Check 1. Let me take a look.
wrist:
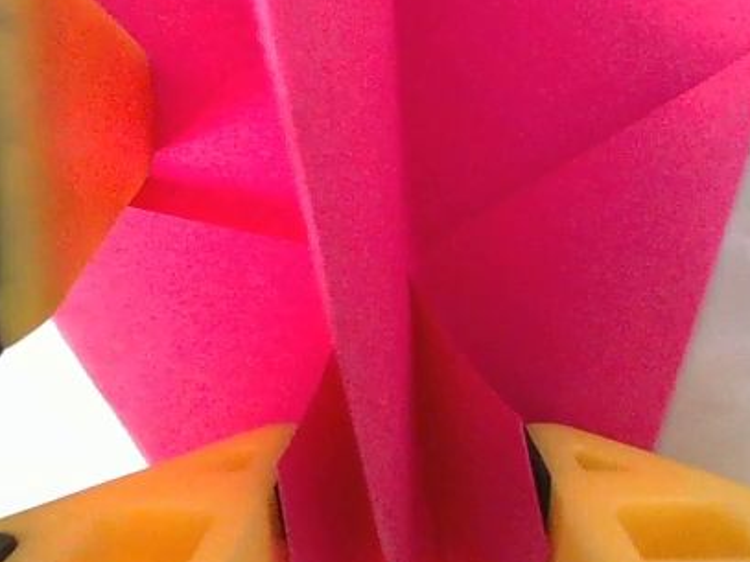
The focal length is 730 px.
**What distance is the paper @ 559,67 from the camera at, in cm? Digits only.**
8.7

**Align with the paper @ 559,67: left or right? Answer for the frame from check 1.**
right

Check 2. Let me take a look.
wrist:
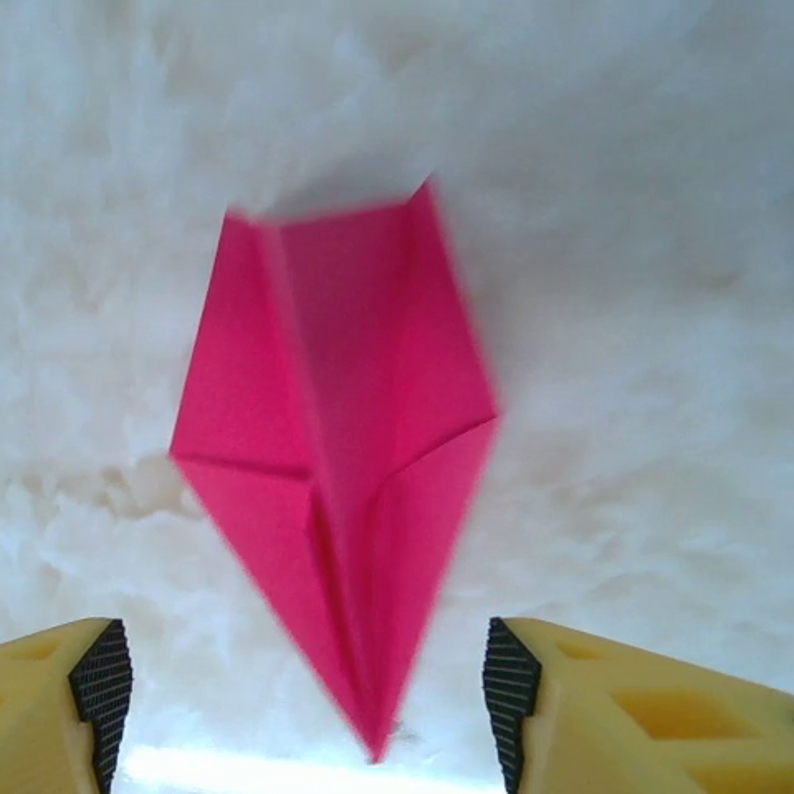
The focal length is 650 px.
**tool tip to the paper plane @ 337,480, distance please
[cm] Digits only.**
13.1

